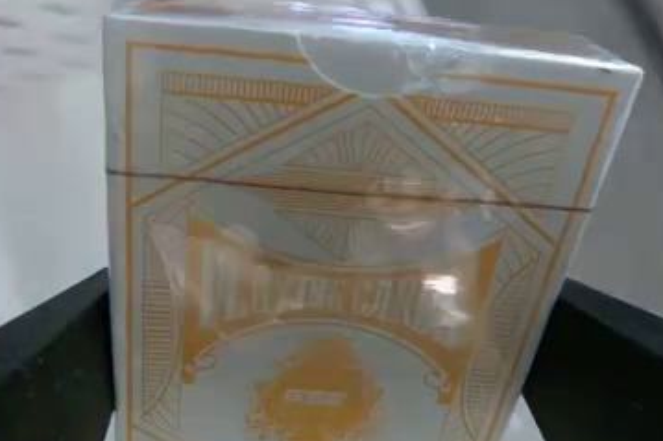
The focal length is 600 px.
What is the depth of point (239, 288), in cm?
9.2
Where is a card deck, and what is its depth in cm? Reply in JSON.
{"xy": [357, 253], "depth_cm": 9.0}
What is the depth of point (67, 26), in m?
0.232
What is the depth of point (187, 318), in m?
0.092
